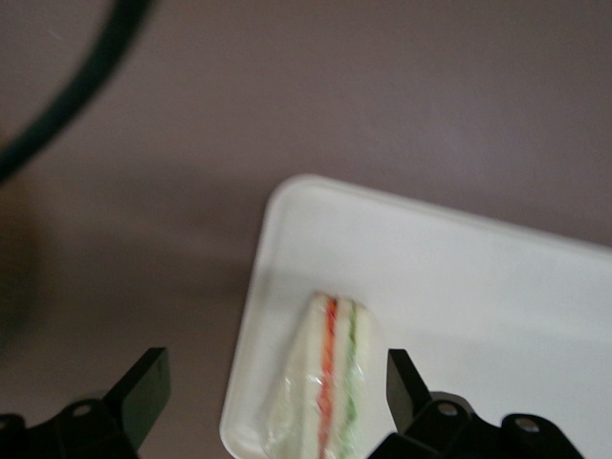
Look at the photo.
State whether the wrapped sandwich located at 326,382 appears left or right of the gripper. Right
